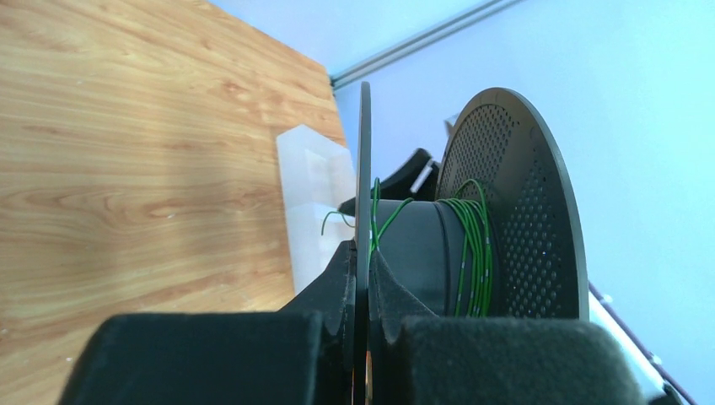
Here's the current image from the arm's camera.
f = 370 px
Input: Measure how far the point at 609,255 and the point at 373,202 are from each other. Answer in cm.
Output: 77.0 centimetres
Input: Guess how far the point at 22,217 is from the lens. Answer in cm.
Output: 30.1 centimetres
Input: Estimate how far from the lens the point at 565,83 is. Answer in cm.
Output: 77.1 centimetres
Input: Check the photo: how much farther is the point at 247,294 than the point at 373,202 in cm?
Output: 31.3 centimetres
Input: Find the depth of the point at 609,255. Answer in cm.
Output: 75.1 centimetres
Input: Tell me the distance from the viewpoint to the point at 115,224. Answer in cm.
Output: 36.6 centimetres
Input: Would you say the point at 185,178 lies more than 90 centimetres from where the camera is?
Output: no
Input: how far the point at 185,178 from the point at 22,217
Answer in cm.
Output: 17.2 centimetres
